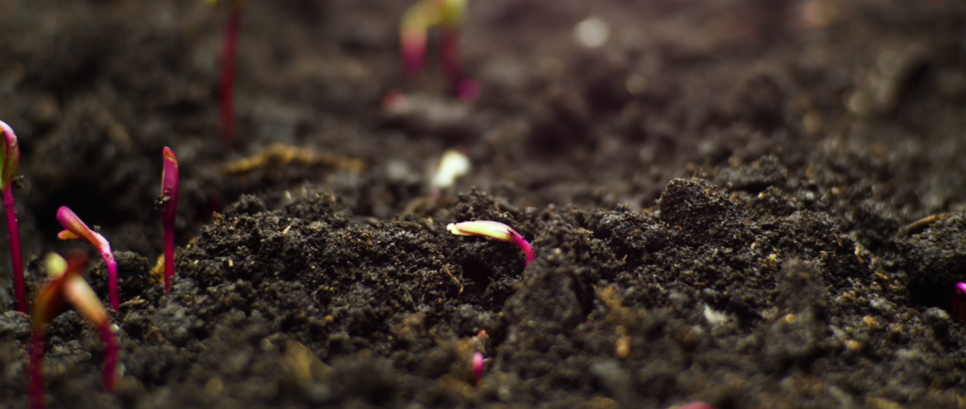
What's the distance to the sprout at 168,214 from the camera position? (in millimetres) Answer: 109
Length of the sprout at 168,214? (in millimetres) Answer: 22
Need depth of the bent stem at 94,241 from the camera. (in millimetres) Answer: 105
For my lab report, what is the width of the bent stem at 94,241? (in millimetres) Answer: 2
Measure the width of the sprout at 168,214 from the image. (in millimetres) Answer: 2
